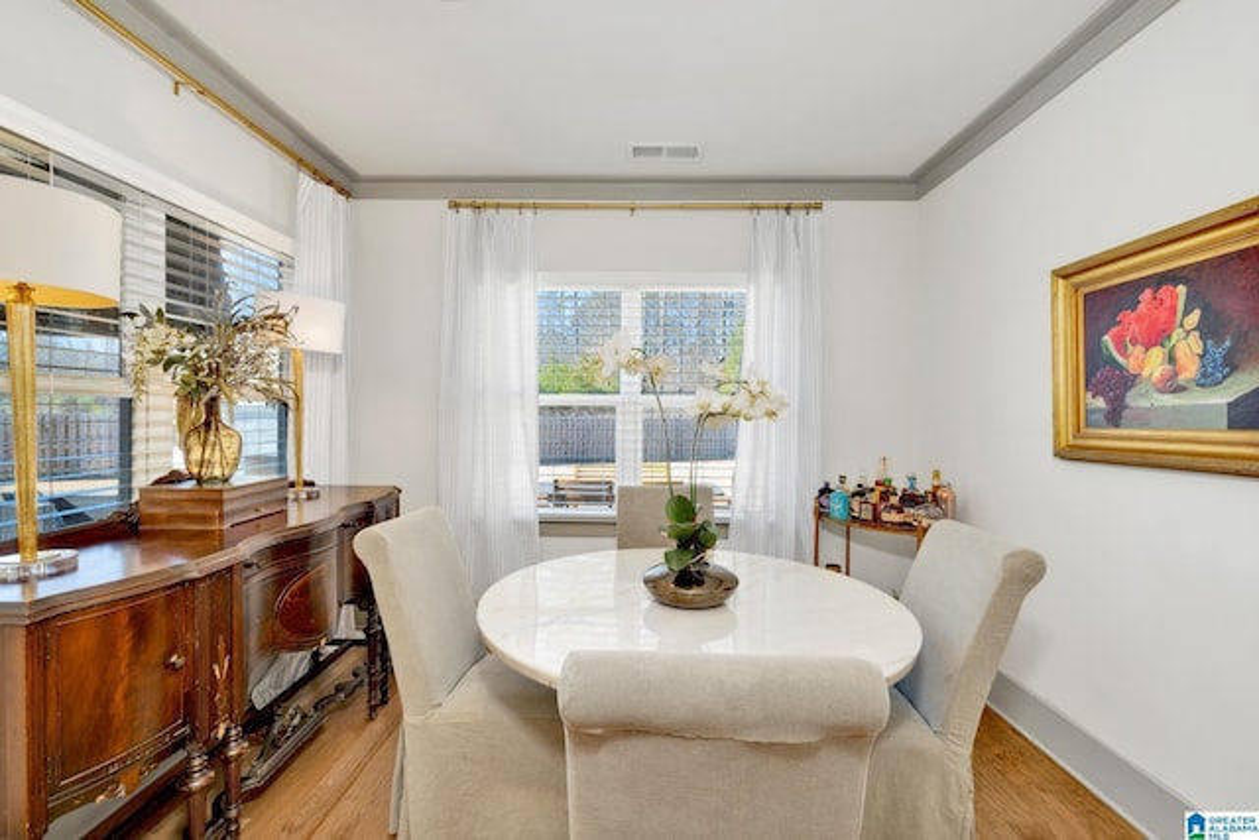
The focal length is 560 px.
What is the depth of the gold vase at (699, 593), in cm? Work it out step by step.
Endpoints: (645, 586), (739, 582)
Real size ≈ 27.9 cm
Apparent size = sqrt((739 - 645)^2 + (586 - 582)^2) = 94 px
Depth = focal length * real size / apparent size = 560 * 27.9 / 94 = 166.2 cm
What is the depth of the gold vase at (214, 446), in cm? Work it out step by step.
Endpoints: (211, 396), (211, 485)
Real size ≈ 28.8 cm
Apparent size = 485 - 396 = 89 px
Depth = focal length * real size / apparent size = 560 * 28.8 / 89 = 181.2 cm
